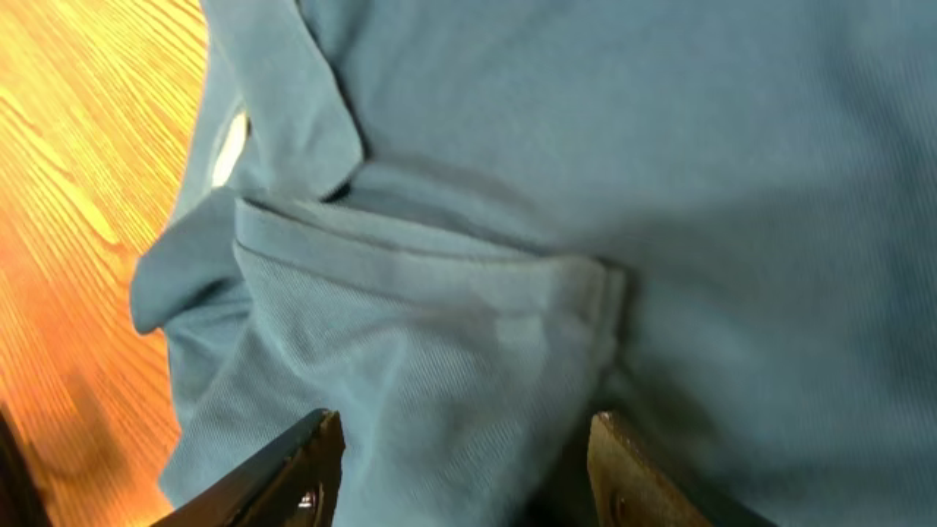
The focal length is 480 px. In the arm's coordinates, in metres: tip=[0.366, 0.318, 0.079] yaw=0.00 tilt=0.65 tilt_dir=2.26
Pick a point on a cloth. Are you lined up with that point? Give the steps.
Cloth: pixel (548, 147)
Going straight down, the gripper lands at: (552, 380)
Error right in the picture: about -0.007 m
Error up in the picture: about 0.083 m
Picture right, in the arm's axes = (cos(yaw), sin(yaw)) = (cos(0.00), sin(0.00)) = (1.000, 0.000)
Picture up, in the arm's axes = (-sin(yaw), cos(yaw)) = (0.000, 1.000)
Move = error right * picture right + error up * picture up = -0.007 * (1.000, 0.000) + 0.083 * (0.000, 1.000) = (-0.007, 0.083) m
Target = tip + move = (0.366, 0.318) + (-0.007, 0.083) = (0.359, 0.401) m
Distance to move = sqrt((-0.007)^2 + 0.083^2) = 0.083 m
Lined up (within 0.02 m)? 0.083 >= 0.02, so no
